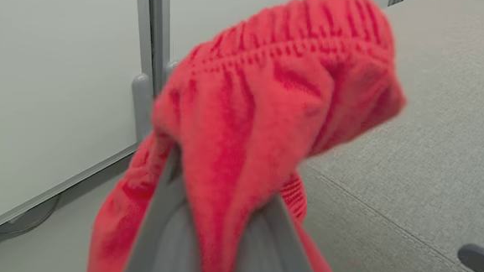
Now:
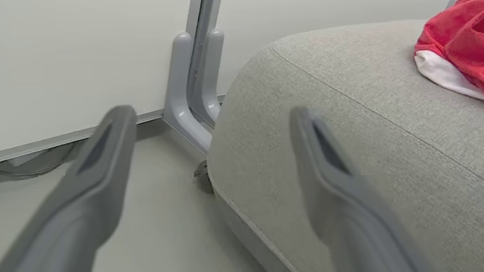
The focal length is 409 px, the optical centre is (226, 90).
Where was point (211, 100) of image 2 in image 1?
hidden
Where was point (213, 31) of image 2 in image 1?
[168, 64]
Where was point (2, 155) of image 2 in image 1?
out of view
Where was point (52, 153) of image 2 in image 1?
[40, 206]
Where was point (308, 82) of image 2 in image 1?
hidden
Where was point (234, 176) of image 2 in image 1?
hidden
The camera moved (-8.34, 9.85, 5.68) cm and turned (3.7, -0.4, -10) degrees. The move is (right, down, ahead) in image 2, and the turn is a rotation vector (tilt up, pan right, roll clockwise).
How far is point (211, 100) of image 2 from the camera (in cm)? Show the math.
Same point in image 1: hidden, so can't triangulate
Estimated depth: about 85.6 cm
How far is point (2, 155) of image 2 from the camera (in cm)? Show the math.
Same point in image 1: out of view, so can't triangulate
Estimated depth: about 62.7 cm
